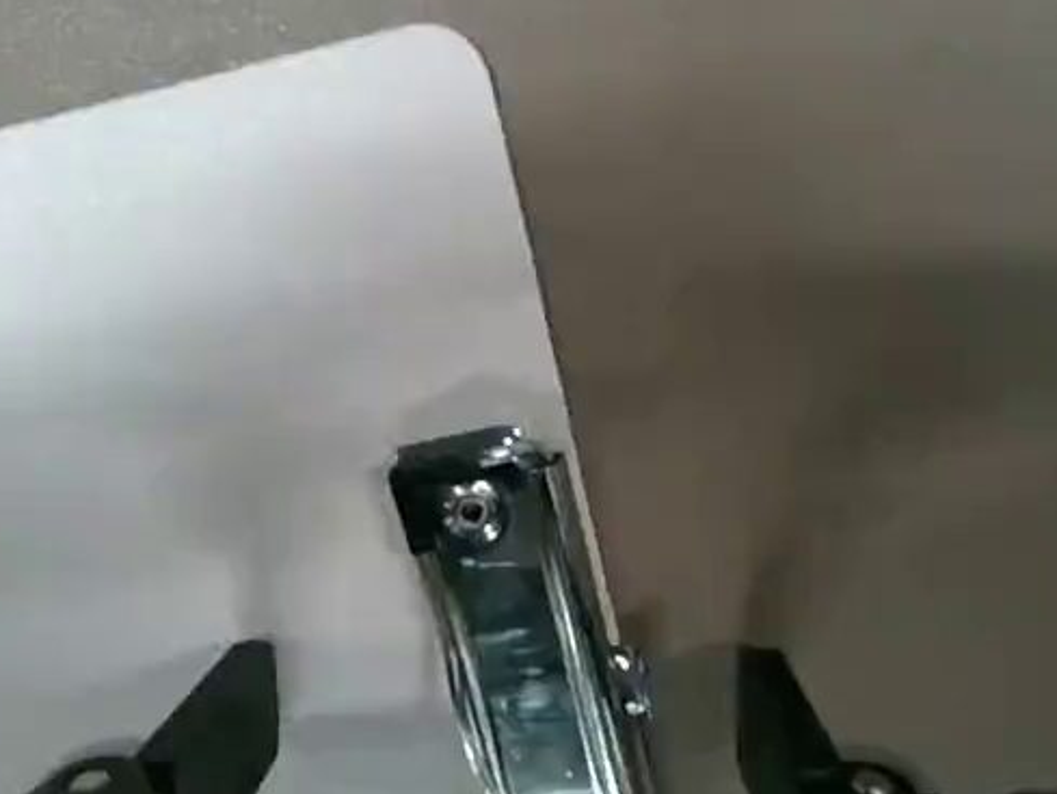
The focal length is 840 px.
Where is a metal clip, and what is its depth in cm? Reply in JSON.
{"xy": [513, 665], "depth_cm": 13.8}
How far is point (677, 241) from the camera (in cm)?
13.2
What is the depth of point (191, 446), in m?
0.14
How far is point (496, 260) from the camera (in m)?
0.13
